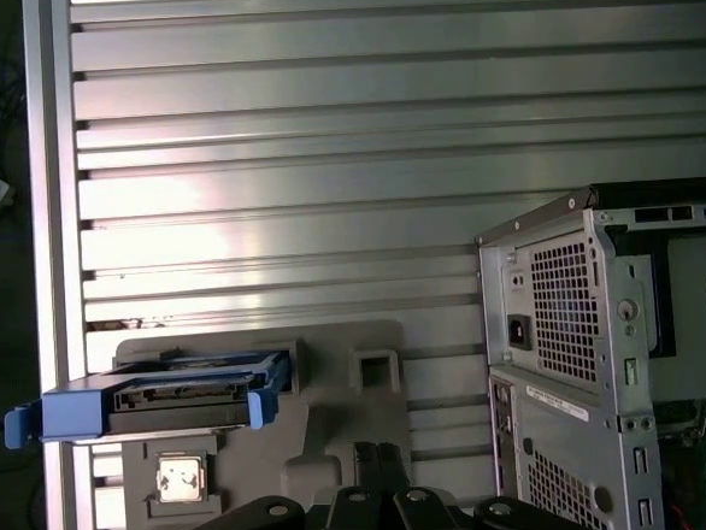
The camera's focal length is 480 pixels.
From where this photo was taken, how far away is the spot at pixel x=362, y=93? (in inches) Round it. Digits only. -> 15
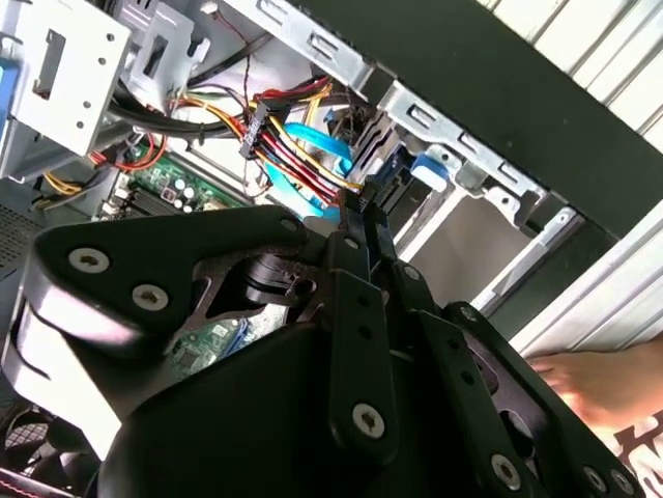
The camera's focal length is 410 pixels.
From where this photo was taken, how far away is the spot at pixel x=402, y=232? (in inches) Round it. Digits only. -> 8
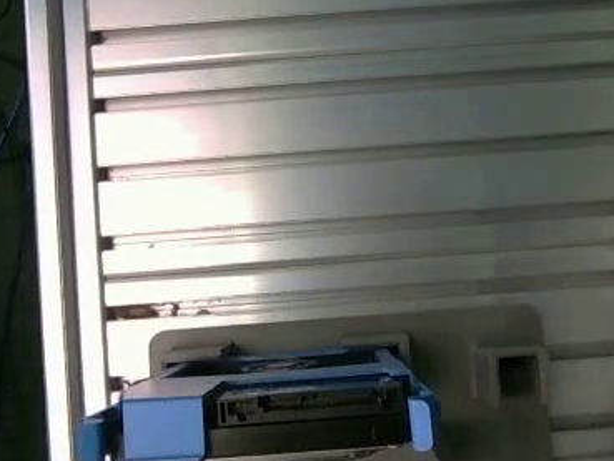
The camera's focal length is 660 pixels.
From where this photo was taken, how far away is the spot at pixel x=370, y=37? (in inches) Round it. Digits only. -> 15
